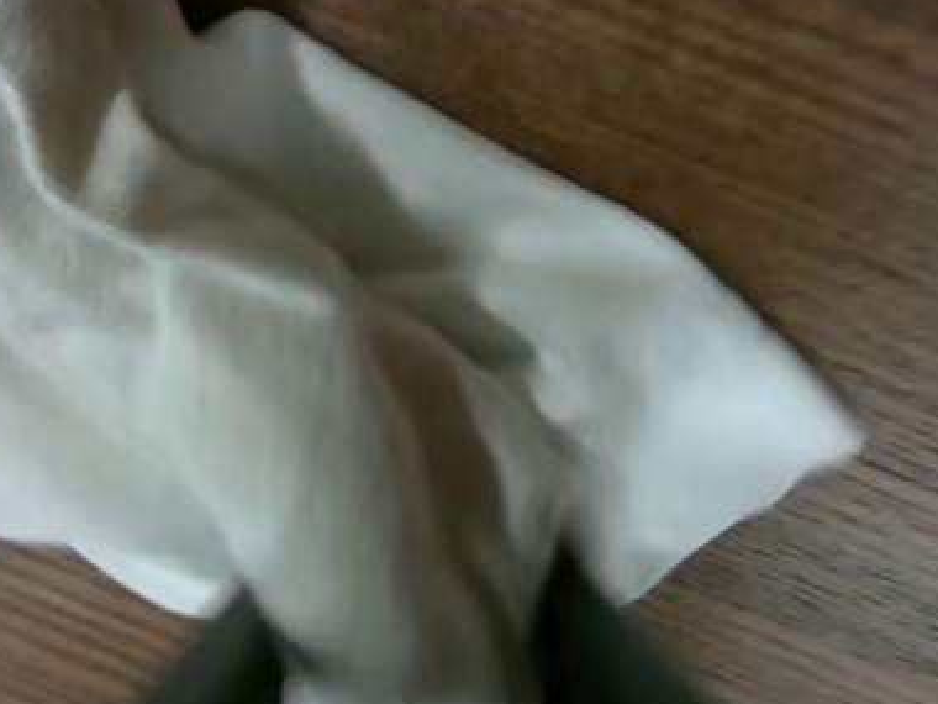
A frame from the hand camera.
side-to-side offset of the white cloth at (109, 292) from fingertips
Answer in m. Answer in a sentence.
I need to move sideways to line up with the white cloth at (109, 292), and the move is 0.031 metres left.
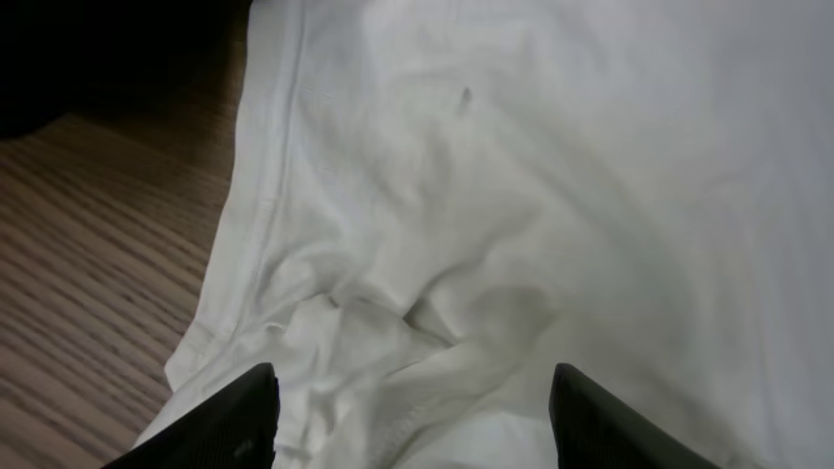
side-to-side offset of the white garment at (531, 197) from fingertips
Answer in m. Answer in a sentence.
I need to move sideways to line up with the white garment at (531, 197), and the move is 0.043 metres right.
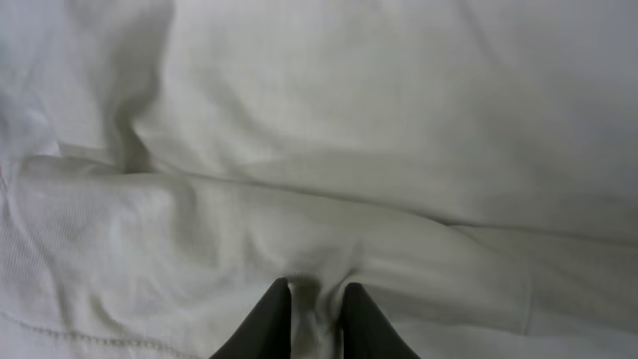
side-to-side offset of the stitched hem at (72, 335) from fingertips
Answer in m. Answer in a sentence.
I need to move sideways to line up with the stitched hem at (72, 335), and the move is 0.092 metres left.
